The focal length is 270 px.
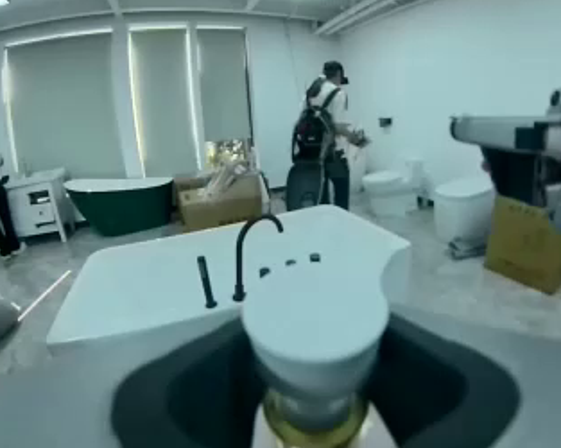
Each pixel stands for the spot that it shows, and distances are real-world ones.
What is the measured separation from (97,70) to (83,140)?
36.18 inches

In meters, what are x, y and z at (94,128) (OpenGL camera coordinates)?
(-2.439, 1.142, -3.010)

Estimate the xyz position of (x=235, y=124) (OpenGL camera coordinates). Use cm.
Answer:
(-67.3, 143.7, -375.6)

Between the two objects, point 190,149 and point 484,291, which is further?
point 190,149

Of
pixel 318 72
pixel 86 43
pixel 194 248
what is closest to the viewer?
pixel 194 248

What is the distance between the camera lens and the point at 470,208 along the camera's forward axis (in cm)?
194.7

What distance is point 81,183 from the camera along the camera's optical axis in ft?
9.578

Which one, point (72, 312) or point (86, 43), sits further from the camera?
point (86, 43)

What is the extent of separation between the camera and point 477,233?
205.8 cm

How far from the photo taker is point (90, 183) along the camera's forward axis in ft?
9.762

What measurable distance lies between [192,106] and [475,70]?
342.8cm

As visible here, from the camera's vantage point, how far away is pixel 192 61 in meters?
3.161

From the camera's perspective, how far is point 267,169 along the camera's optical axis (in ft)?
13.391

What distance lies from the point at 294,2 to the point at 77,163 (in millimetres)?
3718

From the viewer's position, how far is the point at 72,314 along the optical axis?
0.967m

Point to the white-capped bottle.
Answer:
[318, 348]

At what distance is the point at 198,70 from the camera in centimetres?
323.5

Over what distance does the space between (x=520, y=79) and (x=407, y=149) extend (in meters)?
1.586
